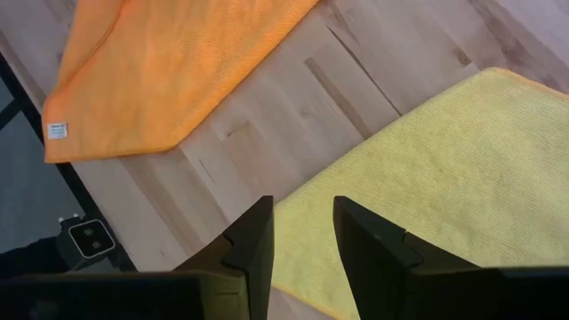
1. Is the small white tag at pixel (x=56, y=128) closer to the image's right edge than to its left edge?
No
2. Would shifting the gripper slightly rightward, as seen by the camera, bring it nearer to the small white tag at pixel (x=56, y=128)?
No
